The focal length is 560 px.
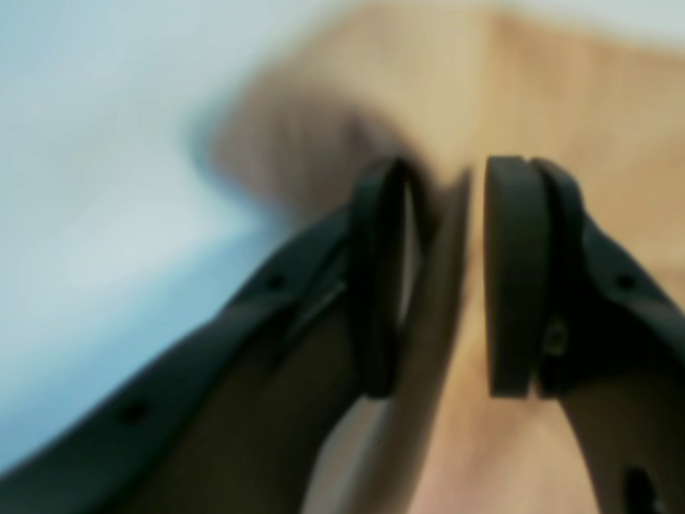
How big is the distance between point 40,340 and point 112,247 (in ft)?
0.081

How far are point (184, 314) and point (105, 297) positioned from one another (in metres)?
0.018

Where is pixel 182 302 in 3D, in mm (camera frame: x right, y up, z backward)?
(-36, -10, -142)

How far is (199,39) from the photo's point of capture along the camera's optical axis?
161mm

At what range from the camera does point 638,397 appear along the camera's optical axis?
7.1 cm

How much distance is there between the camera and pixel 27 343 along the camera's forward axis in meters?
0.141

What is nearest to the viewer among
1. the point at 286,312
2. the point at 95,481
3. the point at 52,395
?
the point at 95,481

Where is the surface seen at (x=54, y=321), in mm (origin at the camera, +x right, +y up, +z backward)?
(-63, -14, -142)

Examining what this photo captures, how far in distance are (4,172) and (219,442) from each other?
0.367 feet

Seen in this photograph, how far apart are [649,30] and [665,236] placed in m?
0.073

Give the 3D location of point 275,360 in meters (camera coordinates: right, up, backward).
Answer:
(-0.009, -0.014, -0.082)

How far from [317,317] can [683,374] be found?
0.167 feet

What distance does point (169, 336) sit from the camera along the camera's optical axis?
14.0 centimetres

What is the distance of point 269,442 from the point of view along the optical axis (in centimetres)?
8.3

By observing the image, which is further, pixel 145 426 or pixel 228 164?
pixel 228 164

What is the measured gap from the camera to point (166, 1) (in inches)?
6.47

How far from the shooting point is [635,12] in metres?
0.162

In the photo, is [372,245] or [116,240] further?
[116,240]

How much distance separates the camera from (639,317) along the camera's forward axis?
0.070 metres

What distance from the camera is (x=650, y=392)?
2.69 inches

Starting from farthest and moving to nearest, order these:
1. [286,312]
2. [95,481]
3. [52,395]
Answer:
1. [52,395]
2. [286,312]
3. [95,481]

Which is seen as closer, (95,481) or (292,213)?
(95,481)

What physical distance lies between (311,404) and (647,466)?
0.050 metres
